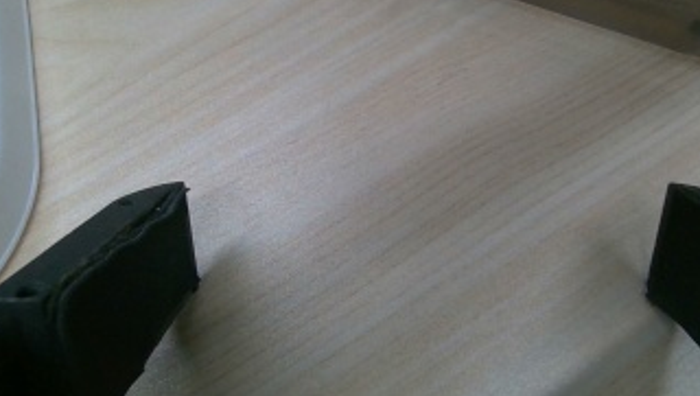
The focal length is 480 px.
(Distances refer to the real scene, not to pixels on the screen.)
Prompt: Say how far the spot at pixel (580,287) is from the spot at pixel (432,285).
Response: 31 mm

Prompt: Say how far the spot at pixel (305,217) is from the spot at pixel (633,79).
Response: 89 mm

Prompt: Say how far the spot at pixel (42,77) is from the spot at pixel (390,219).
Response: 99 mm

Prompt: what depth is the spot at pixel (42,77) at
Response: 128 mm

